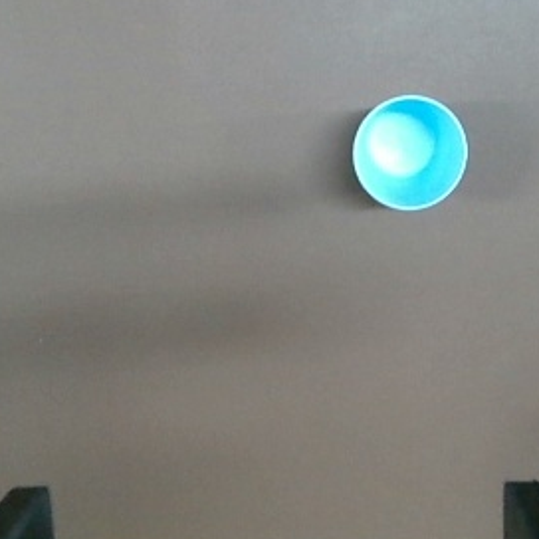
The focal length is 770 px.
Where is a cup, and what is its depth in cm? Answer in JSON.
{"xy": [409, 143], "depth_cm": 57.8}
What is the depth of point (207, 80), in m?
0.583
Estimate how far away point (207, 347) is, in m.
0.625
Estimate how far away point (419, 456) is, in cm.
64.1
